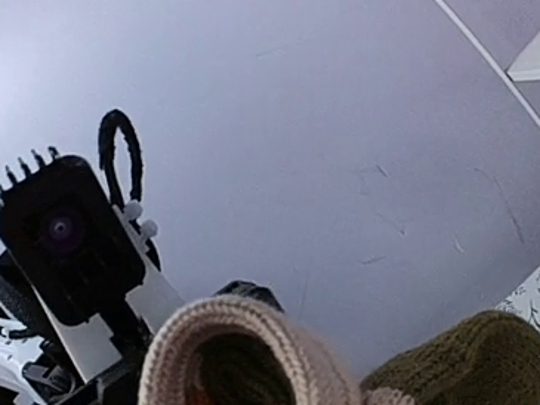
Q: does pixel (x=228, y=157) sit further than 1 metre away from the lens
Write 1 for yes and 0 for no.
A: 0
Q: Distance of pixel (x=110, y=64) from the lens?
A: 0.552 metres.
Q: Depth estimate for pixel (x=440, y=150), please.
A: 0.568 metres.
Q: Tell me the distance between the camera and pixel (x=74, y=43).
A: 0.545 metres.
